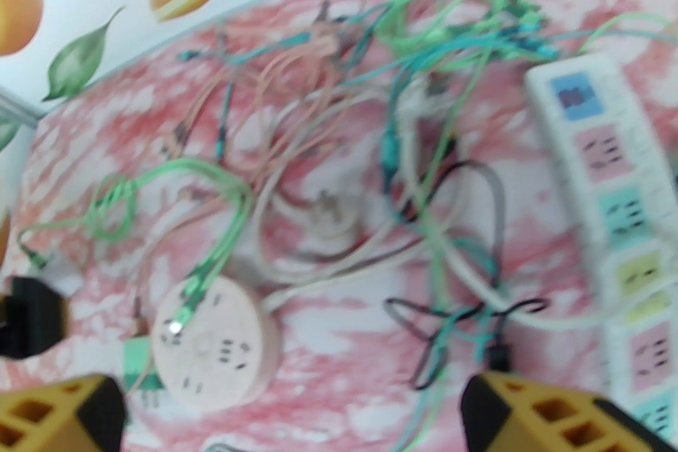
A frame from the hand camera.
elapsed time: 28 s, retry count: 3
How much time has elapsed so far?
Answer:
28 s elapsed
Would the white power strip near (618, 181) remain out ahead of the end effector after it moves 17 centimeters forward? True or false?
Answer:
False
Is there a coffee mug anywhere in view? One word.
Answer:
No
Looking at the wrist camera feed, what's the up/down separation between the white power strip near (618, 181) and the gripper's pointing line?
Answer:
Around 2.6 centimeters up, I think.
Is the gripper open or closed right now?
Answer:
The gripper is open, with a wide gap between its fingers.
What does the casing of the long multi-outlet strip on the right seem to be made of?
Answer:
It looks like it's made of plastic.
